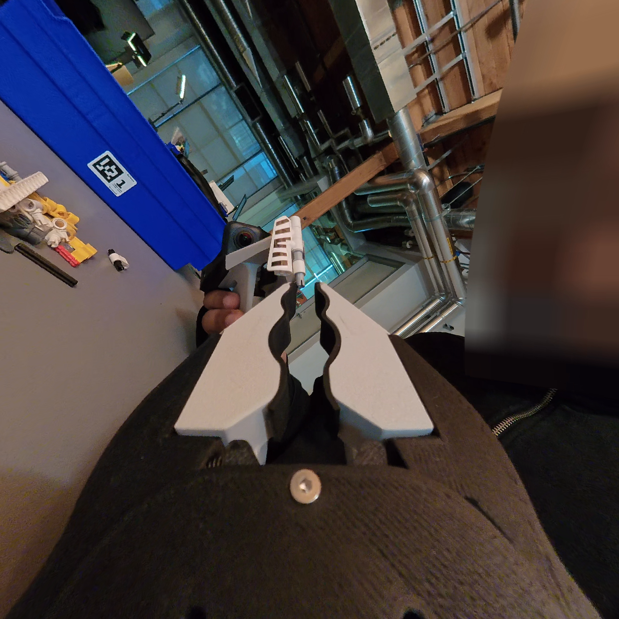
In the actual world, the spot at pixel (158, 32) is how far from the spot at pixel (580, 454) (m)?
7.34
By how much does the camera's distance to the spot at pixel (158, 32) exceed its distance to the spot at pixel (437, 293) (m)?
1.42
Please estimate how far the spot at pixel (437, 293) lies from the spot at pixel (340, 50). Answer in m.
3.06
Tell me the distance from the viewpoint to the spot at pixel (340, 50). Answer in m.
2.99
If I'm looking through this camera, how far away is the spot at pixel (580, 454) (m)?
0.19
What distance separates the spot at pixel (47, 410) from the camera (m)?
0.10
